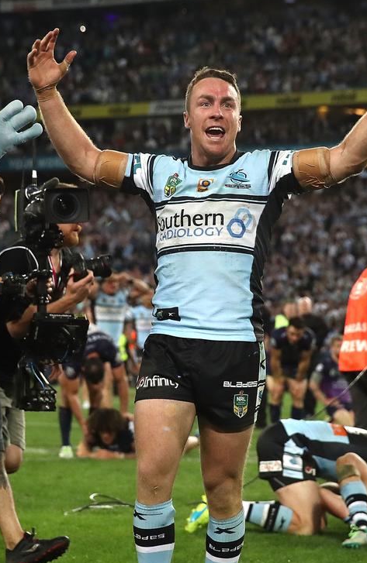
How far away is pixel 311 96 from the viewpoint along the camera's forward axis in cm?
3794

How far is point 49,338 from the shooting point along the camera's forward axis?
5.23 meters

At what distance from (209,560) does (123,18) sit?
43.9m

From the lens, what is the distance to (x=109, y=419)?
10.3 metres

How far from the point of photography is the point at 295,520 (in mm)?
6377

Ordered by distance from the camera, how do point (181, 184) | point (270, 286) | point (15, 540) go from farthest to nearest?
point (270, 286) → point (15, 540) → point (181, 184)

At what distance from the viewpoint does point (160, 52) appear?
142 ft

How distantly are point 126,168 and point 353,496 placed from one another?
2.99m

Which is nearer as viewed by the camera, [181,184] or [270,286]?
[181,184]

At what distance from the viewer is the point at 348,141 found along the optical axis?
12.2ft

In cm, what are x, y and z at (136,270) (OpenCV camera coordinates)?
(-147, -34, 3157)

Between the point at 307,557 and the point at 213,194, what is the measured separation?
2.69m

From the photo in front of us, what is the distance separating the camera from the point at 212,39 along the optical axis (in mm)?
42849

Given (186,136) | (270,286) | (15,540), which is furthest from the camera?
(186,136)

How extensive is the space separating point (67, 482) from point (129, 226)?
29.2 meters

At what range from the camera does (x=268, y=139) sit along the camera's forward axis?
39.1 metres

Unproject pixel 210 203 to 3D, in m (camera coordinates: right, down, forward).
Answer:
(0.10, -0.29, 3.80)

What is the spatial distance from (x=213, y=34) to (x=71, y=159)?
1594 inches

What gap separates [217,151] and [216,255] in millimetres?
409

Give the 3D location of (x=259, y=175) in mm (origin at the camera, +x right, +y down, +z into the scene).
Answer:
(289, -404, 3851)

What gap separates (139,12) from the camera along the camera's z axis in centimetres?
4545

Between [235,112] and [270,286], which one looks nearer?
[235,112]

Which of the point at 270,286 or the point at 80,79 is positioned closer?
the point at 270,286
